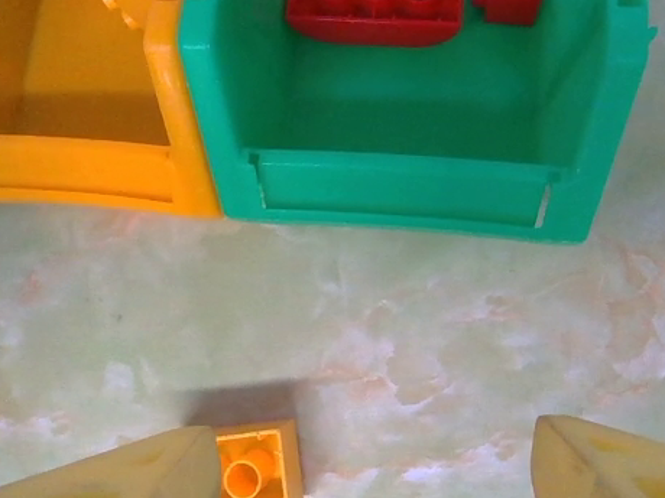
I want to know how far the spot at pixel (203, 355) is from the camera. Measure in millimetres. 226 mm
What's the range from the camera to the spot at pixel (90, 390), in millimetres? 234 mm
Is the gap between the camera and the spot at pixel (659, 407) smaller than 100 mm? no
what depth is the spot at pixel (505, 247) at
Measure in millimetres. 207 mm
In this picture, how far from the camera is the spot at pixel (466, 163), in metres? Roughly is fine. 0.17 m
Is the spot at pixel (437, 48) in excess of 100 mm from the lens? yes
